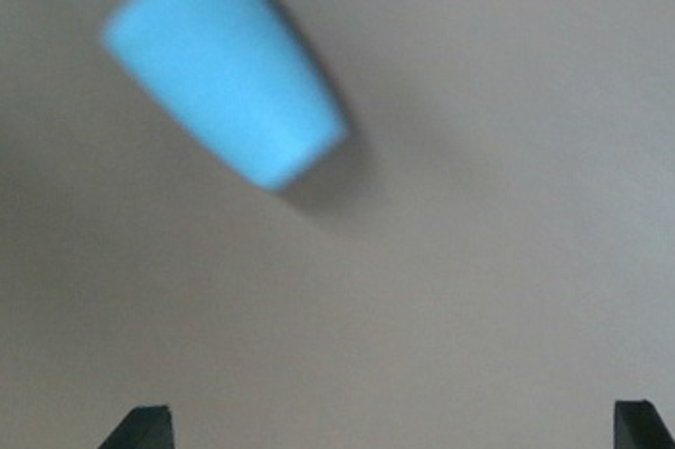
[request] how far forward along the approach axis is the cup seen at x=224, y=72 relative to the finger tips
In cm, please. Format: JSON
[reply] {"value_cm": 19.6}
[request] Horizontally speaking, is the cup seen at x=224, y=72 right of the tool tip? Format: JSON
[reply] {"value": false}
